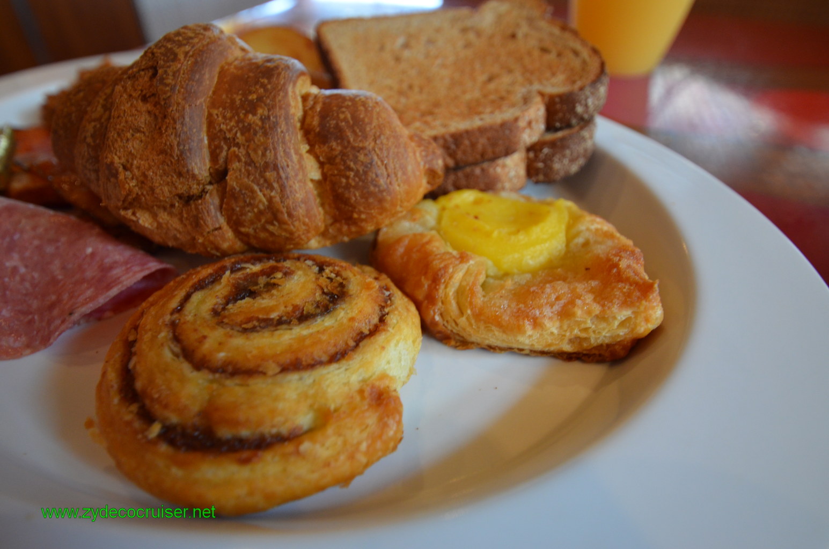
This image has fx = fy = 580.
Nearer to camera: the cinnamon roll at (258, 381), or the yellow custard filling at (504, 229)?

The cinnamon roll

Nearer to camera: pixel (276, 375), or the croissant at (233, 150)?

Pixel (276, 375)

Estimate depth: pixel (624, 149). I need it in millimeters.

Around 225 millimeters

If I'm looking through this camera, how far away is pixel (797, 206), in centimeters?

Around 21.8 centimeters

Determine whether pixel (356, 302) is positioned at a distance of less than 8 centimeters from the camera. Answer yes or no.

No

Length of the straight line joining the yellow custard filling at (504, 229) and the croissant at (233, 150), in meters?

Around 0.080 meters

